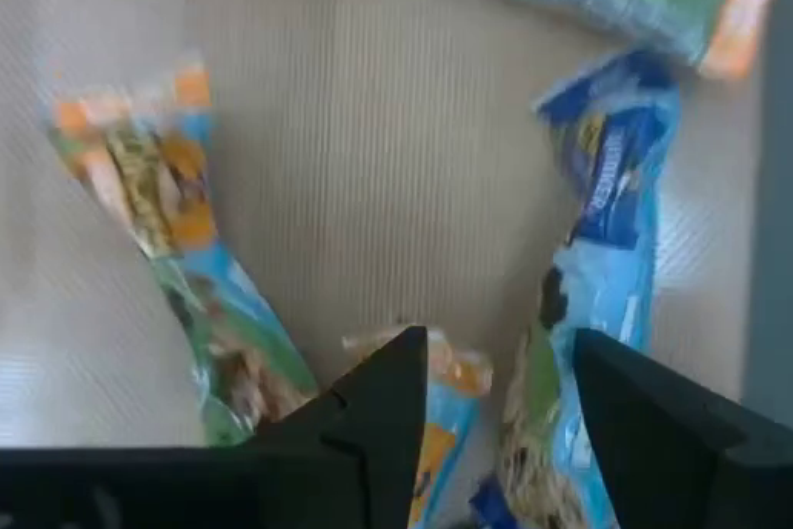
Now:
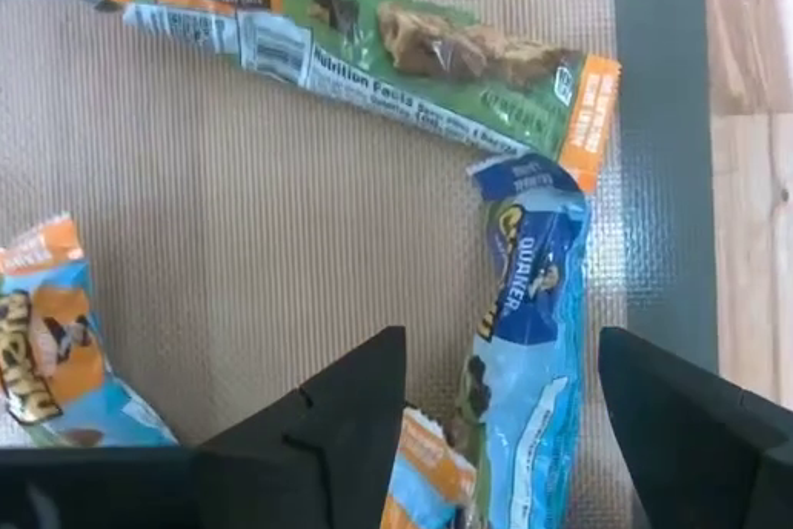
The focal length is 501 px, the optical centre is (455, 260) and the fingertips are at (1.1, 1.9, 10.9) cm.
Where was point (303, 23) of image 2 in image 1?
out of view
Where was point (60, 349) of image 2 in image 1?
[182, 199]
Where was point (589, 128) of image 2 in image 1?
[747, 6]
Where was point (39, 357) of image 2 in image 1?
[163, 199]
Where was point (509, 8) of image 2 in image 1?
out of view
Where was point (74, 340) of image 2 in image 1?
[194, 195]
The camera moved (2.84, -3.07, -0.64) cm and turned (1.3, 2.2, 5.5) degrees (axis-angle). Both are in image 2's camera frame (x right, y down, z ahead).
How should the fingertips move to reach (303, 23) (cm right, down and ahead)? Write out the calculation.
Match in image 1: out of view, so can't triangulate
Depth ≈ 12.4 cm
Right of the camera = (x − centre x) × depth / focal length = (303 − 455) × 12.4 / 501 = -3.8 cm
Down from the camera = (y − centre y) × depth / focal length = (23 − 260) × 12.4 / 501 = -5.9 cm
Offset = (right, down, depth) − fingertips = (-3.8, -5.9, 12.4) − (1.1, 1.9, 10.9) = (-4.9, -7.8, 1.5) cm
If I closed now, would that point be between the fingertips? no
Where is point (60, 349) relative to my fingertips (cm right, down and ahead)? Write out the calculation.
Match in image 1: (182, 199)
Lens distortion: small
Without the rotation = (182, 199) rotated by (-1.3, -2.2, -5.5) degrees = (153, 237)
Parallax in y = 237 − 349 = -112 px
Pixels from centre = 237 − 260 = -23 px
Depth = (focal length × move down − pixels from centre × move ahead) / parallax = (501 × (-3.07) − (-23) × (-0.64)) / (-112) = (-1538.07 − 14.72) / (-112) = -1552.79 / (-112) = 13.9 cm
Right of the camera = (x − centre x) × depth / focal length = (60 − 455) × 13.9 / 501 = -11.0 cm
Down from the camera = (y − centre y) × depth / focal length = (349 − 260) × 13.9 / 501 = 2.5 cm
Offset = (right, down, depth) − fingertips = (-11.0, 2.5, 13.9) − (1.1, 1.9, 10.9) = (-12.1, 0.6, 3.0) cm
If I closed now, would that point be between the fingertips? no
